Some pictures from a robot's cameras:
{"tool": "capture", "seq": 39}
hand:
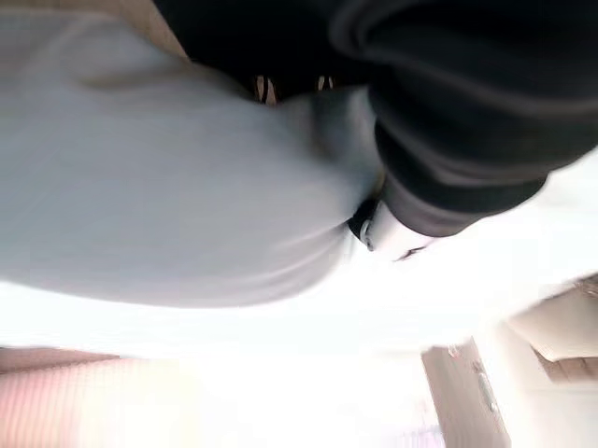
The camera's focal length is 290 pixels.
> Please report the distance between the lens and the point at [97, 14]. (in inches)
3.9
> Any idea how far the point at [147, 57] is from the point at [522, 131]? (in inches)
4.5
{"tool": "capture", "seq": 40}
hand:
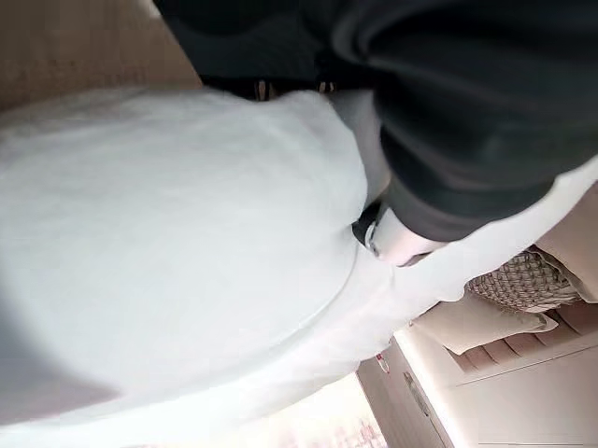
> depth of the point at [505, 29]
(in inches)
2.3
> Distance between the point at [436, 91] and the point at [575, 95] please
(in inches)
1.2
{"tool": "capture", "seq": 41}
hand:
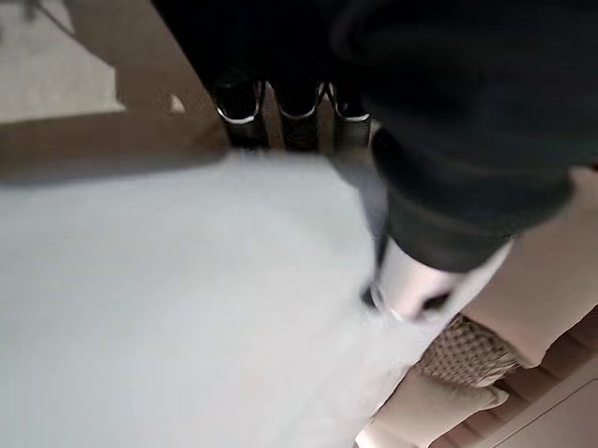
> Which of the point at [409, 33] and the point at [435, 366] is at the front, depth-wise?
point at [409, 33]
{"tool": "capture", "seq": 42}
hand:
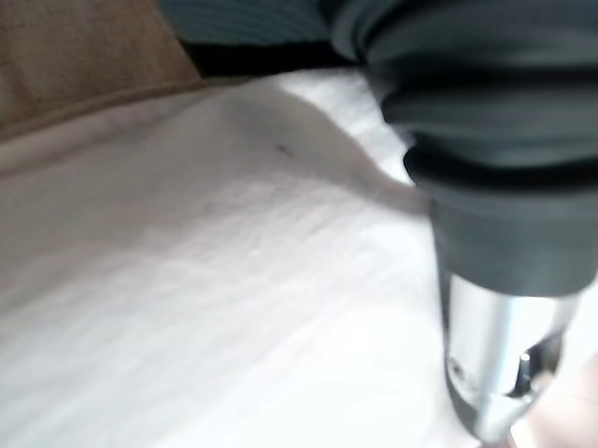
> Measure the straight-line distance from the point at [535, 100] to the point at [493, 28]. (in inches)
1.1
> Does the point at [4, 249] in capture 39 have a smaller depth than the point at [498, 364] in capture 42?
Yep
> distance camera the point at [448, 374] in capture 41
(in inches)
37.0
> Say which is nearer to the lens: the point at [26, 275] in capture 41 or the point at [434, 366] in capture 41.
point at [26, 275] in capture 41
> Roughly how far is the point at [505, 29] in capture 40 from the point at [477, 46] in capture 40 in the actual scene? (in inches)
0.2
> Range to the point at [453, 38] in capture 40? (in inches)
2.6
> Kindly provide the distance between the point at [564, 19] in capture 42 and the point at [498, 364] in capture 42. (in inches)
6.4
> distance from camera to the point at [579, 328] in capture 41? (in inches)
33.9
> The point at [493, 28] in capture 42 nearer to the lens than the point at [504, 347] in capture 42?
Yep
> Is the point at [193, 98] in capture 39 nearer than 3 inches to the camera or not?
Nope
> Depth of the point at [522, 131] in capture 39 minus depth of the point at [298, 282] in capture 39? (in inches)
-3.9
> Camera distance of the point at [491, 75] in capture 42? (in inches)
3.9
